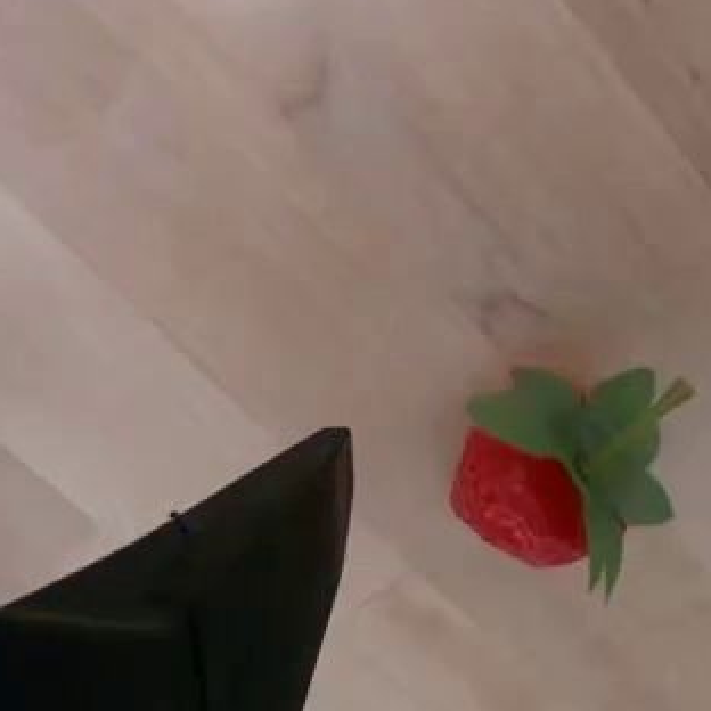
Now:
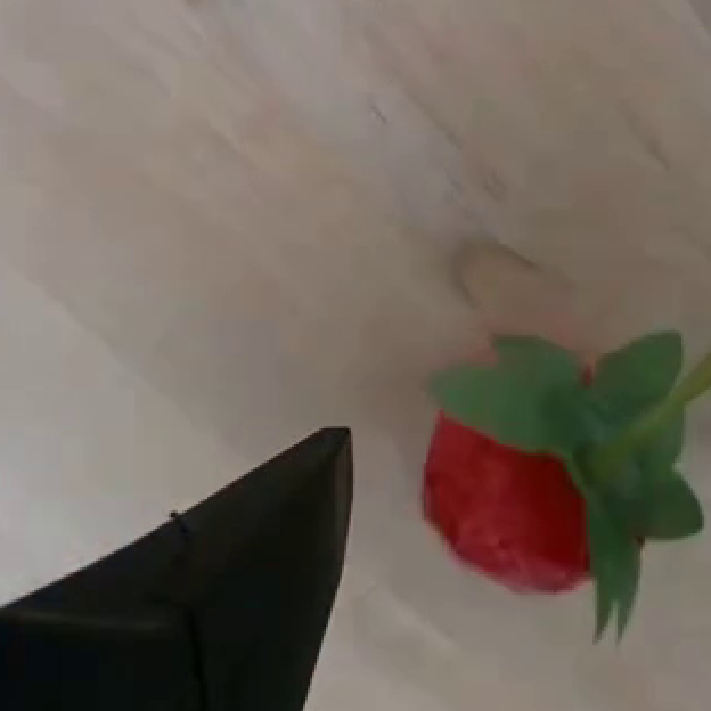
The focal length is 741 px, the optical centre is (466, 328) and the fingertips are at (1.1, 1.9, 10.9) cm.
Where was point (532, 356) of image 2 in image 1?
[543, 387]
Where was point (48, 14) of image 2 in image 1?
[177, 122]
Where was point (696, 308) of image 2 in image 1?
[666, 346]
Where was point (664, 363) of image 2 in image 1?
[640, 393]
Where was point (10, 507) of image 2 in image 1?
[105, 499]
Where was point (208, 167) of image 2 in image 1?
[291, 237]
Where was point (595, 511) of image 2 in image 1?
[589, 502]
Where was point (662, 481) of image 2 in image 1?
[639, 480]
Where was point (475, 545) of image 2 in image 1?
[497, 528]
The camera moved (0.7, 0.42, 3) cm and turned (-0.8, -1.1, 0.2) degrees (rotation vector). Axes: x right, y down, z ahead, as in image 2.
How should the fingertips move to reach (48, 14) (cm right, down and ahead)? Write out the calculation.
Match in image 1: (177, 122)
Lens distortion: small
Corrected for the turn = (177, 122) rotated by (0.8, 1.1, -0.2) degrees = (191, 113)
Shift in x = 191 - 48 = 143 px
Pixels from centre = 191 - 466 = -275 px
Depth = (focal length * move right - pixels from centre * move ahead) / shift = (741 * 0.7 - (-275) * 3) / 143 = (518.7 - (-825)) / 143 = 1343.7 / 143 = 9.4 cm
Right of the camera = (x - centre x) * depth / focal length = (48 - 466) * 9.4 / 741 = -5.3 cm
Down from the camera = (y - centre y) * depth / focal length = (14 - 328) * 9.4 / 741 = -4.0 cm
Offset = (right, down, depth) - fingertips = (-5.3, -4.0, 9.4) - (1.1, 1.9, 10.9) = (-6.4, -5.9, -1.5) cm
If I closed now, would that point be between the fingertips? no
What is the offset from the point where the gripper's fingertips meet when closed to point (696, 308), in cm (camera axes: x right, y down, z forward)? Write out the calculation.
Match in image 1: (666, 346)
Lens distortion: small
Corrected for the turn = (666, 346) rotated by (0.8, 1.1, -0.2) degrees = (681, 335)
Shift in y = 335 - 308 = 27 px
Pixels from centre = 335 - 328 = 7 px
Depth = (focal length * move down - pixels from centre * move ahead) / shift = (741 * 0.42 - 7 * 3) / 27 = (311.22 - 21) / 27 = 290.22 / 27 = 10.7 cm
Right of the camera = (x - centre x) * depth / focal length = (696 - 466) * 10.7 / 741 = 3.3 cm
Down from the camera = (y - centre y) * depth / focal length = (308 - 328) * 10.7 / 741 = -0.3 cm
Offset = (right, down, depth) - fingertips = (3.3, -0.3, 10.7) - (1.1, 1.9, 10.9) = (2.2, -2.2, -0.2) cm
If I closed now, would that point be between the fingertips? no
